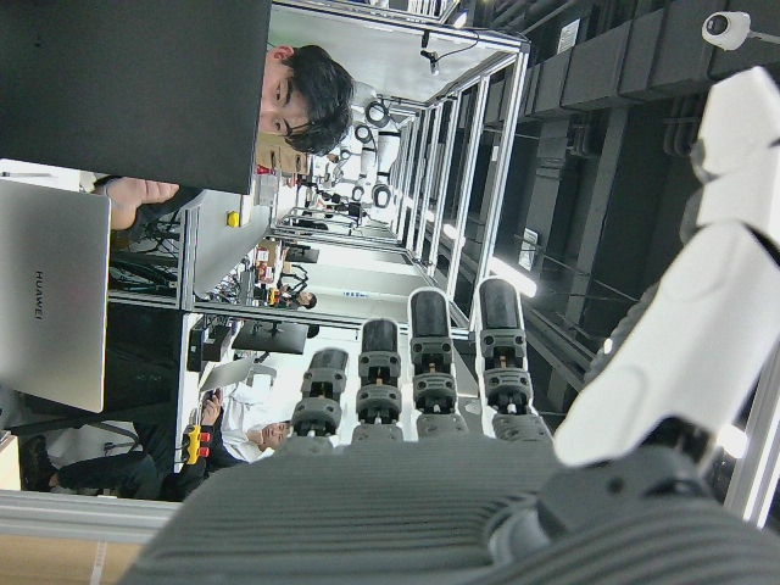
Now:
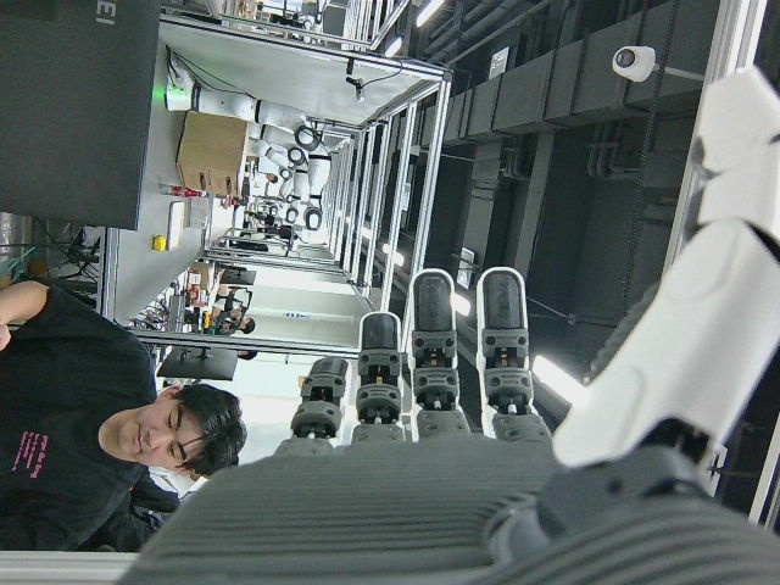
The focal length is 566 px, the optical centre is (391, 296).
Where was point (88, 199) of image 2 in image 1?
[205, 161]
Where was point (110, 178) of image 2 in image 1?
[226, 141]
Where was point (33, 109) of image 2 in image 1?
[154, 72]
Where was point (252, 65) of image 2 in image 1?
[326, 41]
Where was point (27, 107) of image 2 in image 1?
[148, 71]
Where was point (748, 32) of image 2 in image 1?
out of view
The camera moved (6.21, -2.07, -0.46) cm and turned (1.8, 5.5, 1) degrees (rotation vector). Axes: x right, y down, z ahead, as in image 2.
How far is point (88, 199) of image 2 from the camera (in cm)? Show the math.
In image 1: (205, 161)
Lens distortion: small
Corrected for the turn = (205, 161) rotated by (-1.8, -5.5, -1) degrees = (142, 179)
Shift in x = 142 - 88 = 54 px
Pixels from centre = 142 - 391 = -249 px
Depth = (focal length * move right - pixels from centre * move ahead) / shift = (566 * 6.21 - (-249) * (-0.46)) / 54 = (3514.86 - 114.54) / 54 = 3400.32 / 54 = 63.0 cm
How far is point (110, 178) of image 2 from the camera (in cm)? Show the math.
In image 1: (226, 141)
Lens distortion: small
Corrected for the turn = (226, 141) rotated by (-1.8, -5.5, -1) degrees = (164, 159)
Shift in x = 164 - 110 = 54 px
Pixels from centre = 164 - 391 = -227 px
Depth = (focal length * move right - pixels from centre * move ahead) / shift = (566 * 6.21 - (-227) * (-0.46)) / 54 = (3514.86 - 104.42) / 54 = 3410.44 / 54 = 63.2 cm
